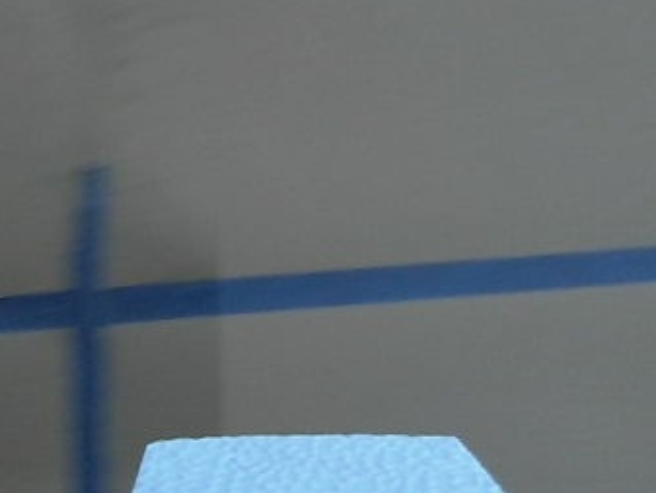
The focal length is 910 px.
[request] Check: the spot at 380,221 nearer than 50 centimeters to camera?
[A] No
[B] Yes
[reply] B
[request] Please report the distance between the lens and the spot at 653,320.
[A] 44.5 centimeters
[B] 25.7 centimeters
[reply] B
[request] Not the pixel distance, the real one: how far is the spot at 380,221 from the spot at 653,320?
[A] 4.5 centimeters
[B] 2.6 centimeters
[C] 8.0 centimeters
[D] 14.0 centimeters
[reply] C
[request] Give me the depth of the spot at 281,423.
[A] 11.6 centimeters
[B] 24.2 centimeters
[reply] B
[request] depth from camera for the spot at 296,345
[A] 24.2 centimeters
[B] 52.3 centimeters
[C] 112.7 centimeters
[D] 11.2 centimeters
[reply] A
